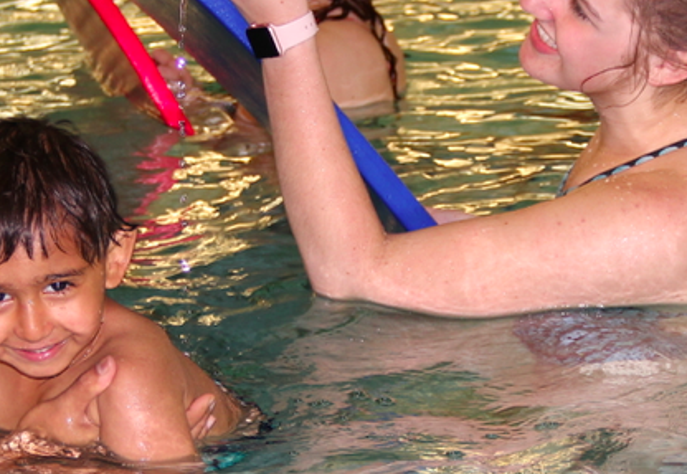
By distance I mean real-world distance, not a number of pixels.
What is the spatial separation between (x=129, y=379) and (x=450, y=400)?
0.66 m

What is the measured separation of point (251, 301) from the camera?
3.95 meters

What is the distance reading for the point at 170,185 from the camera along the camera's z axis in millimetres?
4855

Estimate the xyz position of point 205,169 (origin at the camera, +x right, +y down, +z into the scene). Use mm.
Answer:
(-402, -197, 5016)

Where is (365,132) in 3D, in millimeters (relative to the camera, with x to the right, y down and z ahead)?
(67, -320, 5342)

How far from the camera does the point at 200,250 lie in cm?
432

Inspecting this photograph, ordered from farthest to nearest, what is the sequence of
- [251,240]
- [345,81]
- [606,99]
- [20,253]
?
[345,81], [251,240], [606,99], [20,253]

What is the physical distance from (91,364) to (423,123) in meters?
2.60

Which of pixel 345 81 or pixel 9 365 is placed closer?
pixel 9 365

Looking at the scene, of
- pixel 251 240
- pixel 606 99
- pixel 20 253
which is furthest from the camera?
pixel 251 240

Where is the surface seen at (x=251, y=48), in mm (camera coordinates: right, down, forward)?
(-174, -356, 3271)

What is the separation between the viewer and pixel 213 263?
422 cm

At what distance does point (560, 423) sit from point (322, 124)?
71cm

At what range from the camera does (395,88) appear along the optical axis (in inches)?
217

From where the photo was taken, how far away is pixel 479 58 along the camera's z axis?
6.15 meters

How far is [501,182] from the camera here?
4.82 meters

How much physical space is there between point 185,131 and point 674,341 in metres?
2.35

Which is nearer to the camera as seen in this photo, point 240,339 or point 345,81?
point 240,339

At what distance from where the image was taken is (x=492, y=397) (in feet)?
10.6

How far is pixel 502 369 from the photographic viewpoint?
132 inches

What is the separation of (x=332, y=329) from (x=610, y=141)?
2.33ft

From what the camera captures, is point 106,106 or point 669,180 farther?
point 106,106

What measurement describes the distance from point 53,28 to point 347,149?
11.6ft
